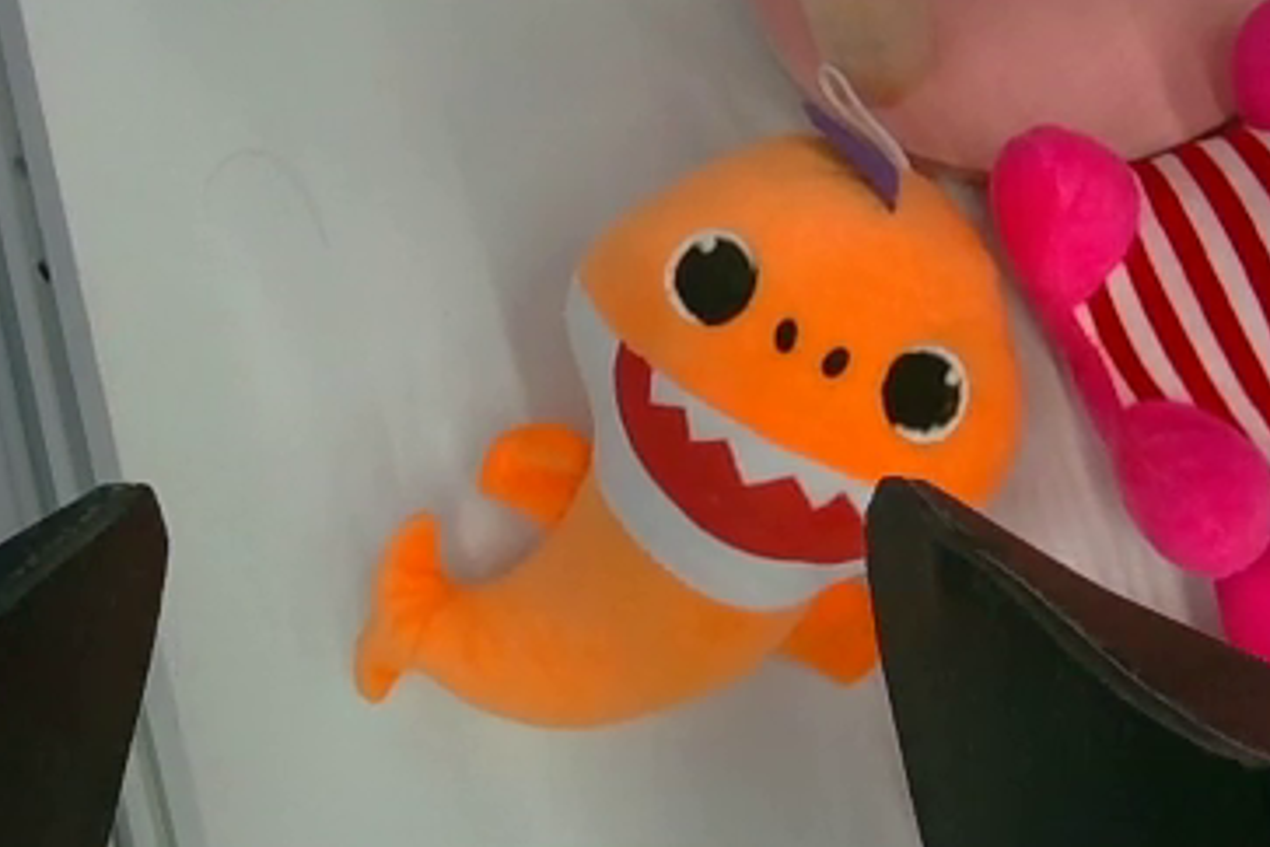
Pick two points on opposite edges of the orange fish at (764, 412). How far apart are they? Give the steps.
Actual size ≈ 18.6 cm
Endpoints: (547, 726), (926, 180)
Size in pixels = √((926 - 547)² + (726 - 180)²) = 665 px
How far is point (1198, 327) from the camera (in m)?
0.333
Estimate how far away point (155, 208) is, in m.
0.501
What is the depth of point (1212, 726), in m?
0.080
